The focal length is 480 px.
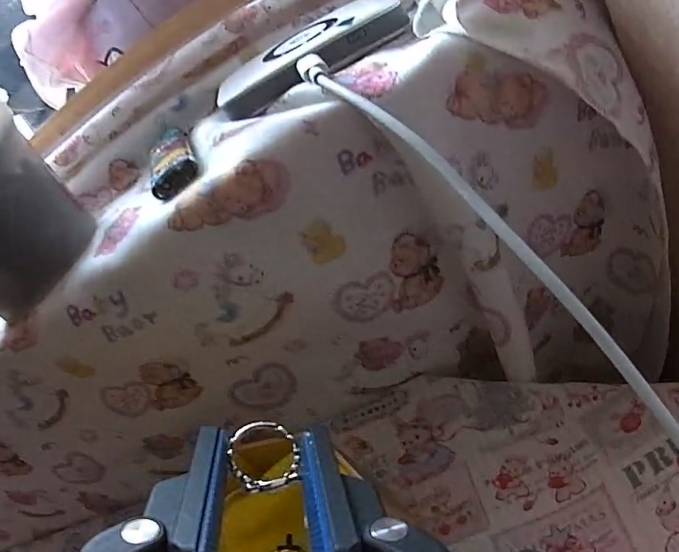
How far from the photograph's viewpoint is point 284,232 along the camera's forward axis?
18.5cm

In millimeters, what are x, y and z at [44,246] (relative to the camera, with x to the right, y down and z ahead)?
(-140, -17, 195)

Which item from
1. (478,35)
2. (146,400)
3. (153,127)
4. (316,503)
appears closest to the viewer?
(316,503)

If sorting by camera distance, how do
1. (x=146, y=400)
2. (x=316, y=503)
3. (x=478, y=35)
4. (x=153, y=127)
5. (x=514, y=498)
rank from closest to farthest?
(x=316, y=503), (x=478, y=35), (x=514, y=498), (x=146, y=400), (x=153, y=127)

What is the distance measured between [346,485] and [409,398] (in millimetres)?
155

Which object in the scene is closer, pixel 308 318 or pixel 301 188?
pixel 301 188

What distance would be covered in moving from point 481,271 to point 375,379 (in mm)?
90

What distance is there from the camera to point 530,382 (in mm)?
225

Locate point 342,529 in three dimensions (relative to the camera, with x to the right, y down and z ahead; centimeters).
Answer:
(0.2, 4.5, 7.7)

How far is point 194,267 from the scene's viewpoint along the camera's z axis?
0.595 ft

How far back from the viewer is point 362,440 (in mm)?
235

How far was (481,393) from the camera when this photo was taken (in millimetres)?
225

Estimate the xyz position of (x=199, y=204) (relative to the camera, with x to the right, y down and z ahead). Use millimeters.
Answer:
(-52, -28, 174)

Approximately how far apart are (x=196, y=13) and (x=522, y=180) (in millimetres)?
229

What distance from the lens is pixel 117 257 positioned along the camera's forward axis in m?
0.180

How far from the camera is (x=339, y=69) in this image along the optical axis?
19.0 cm

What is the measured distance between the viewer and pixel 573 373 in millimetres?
274

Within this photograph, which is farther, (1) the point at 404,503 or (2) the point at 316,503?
(1) the point at 404,503

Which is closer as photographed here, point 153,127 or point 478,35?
point 478,35

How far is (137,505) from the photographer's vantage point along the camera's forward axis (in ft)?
0.873

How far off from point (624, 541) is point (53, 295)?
27.1cm

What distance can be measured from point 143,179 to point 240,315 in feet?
0.343

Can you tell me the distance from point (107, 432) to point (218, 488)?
0.180 meters
